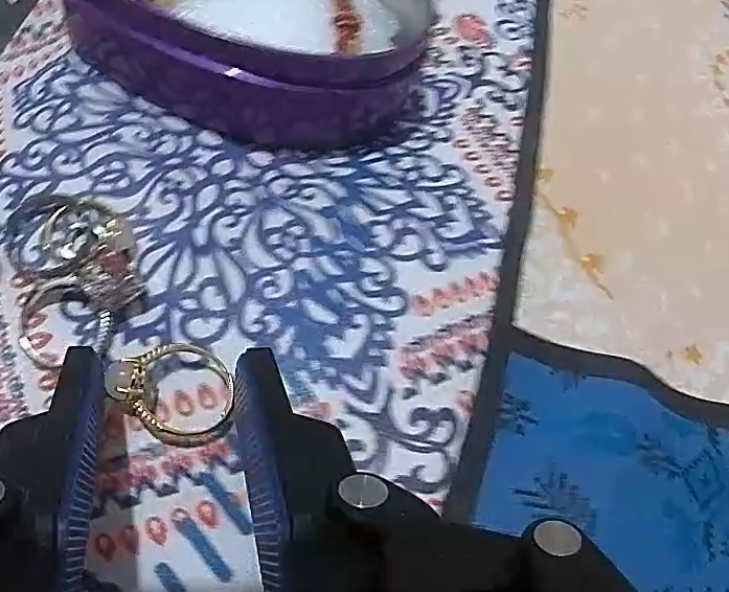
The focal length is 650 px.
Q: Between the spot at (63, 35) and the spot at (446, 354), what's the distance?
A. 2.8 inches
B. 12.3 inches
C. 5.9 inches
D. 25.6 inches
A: C. 5.9 inches
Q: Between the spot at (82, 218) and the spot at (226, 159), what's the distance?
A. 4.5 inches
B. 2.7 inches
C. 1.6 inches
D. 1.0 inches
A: C. 1.6 inches
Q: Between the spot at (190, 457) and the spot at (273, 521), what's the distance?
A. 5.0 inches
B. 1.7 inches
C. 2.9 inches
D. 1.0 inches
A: B. 1.7 inches
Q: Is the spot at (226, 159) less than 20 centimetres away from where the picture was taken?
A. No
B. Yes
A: B. Yes
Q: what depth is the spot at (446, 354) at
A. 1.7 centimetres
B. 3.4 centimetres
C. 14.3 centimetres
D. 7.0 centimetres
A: C. 14.3 centimetres
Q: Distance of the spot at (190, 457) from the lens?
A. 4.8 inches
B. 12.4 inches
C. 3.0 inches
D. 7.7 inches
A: A. 4.8 inches
